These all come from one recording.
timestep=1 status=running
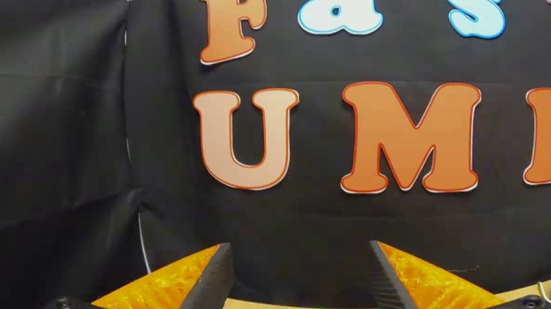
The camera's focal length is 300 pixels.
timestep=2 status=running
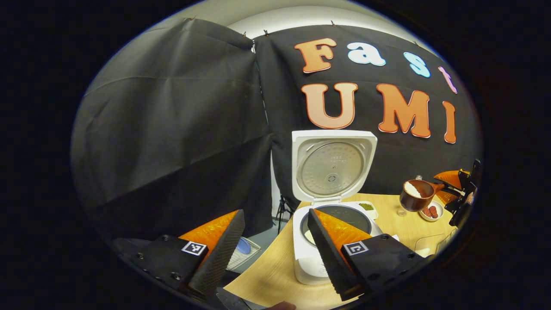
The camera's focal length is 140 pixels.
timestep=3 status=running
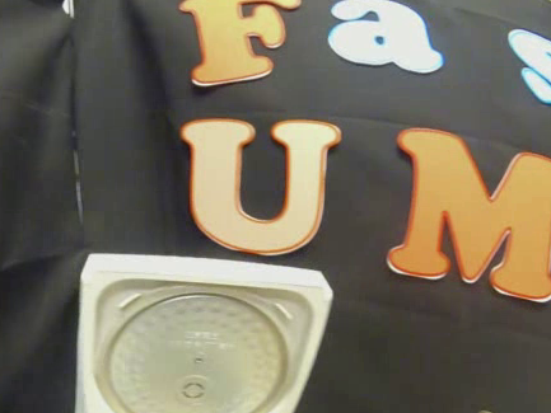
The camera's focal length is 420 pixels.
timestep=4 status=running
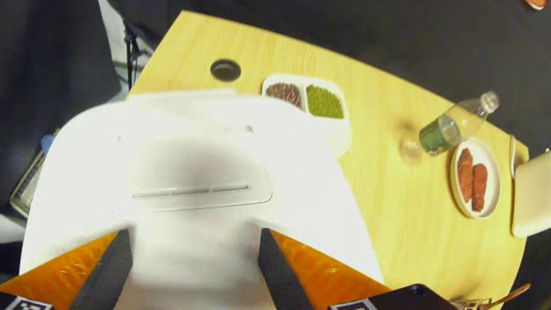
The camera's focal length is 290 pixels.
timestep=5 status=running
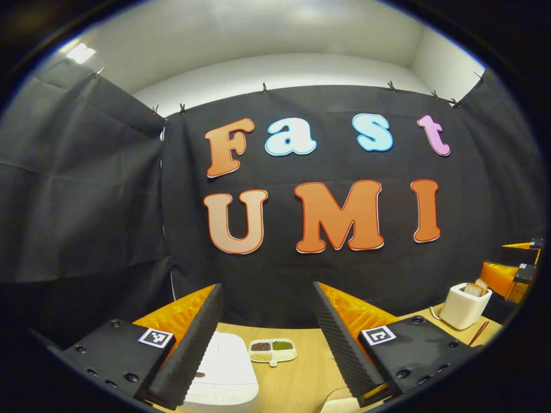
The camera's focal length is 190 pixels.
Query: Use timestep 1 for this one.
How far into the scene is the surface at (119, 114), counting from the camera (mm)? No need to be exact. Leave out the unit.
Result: 951
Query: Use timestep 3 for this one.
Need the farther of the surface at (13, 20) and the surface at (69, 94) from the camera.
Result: surface at (69, 94)
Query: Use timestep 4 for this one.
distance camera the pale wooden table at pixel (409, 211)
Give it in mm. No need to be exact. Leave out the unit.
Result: 488
